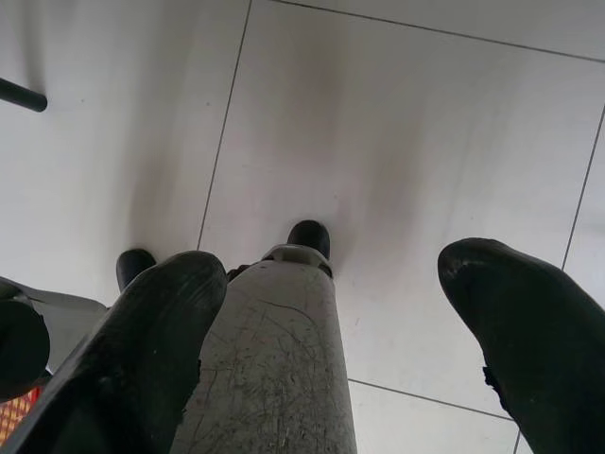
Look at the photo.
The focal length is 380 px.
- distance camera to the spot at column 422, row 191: 570 millimeters
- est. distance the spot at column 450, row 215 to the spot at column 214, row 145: 375 millimeters
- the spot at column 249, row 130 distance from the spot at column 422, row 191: 279 millimeters
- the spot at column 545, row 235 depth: 556 millimeters
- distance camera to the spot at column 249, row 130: 597 millimeters
